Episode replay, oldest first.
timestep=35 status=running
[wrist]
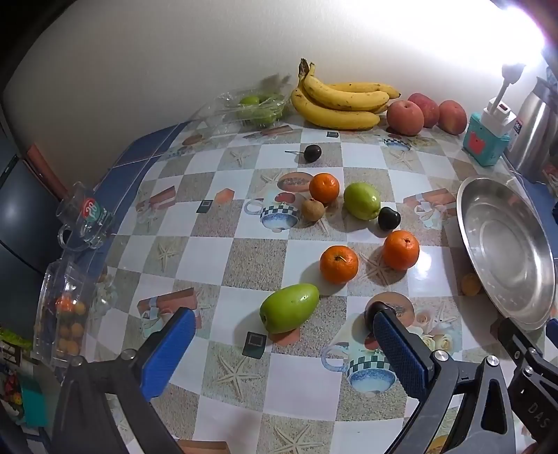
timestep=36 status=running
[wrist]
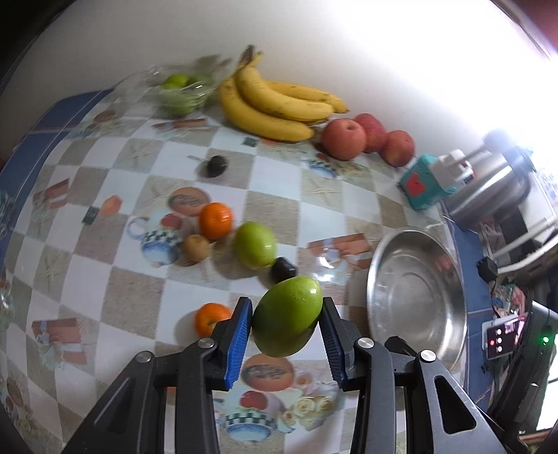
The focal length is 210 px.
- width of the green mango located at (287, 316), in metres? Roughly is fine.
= 0.03
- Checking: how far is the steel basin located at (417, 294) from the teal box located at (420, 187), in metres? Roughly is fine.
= 0.18
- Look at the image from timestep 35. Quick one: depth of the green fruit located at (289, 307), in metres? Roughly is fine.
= 0.17
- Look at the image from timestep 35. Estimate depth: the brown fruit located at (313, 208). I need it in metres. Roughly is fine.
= 0.23
